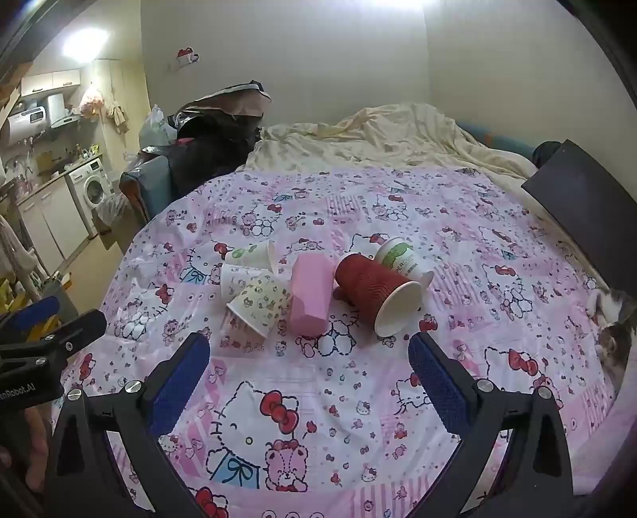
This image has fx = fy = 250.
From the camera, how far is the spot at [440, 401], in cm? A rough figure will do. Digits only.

7

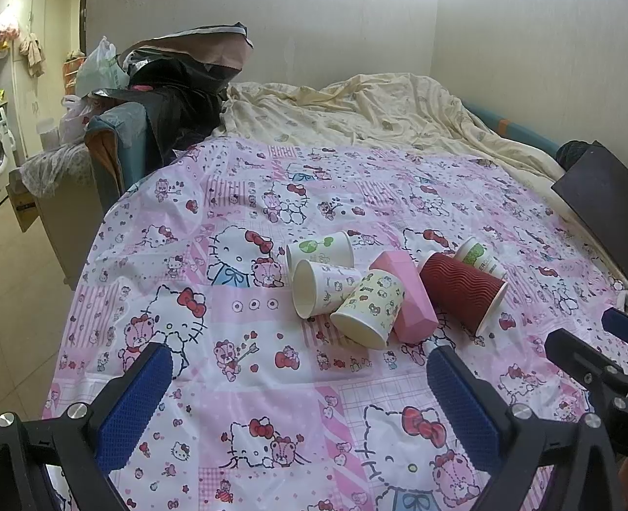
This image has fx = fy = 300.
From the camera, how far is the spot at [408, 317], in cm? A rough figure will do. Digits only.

34

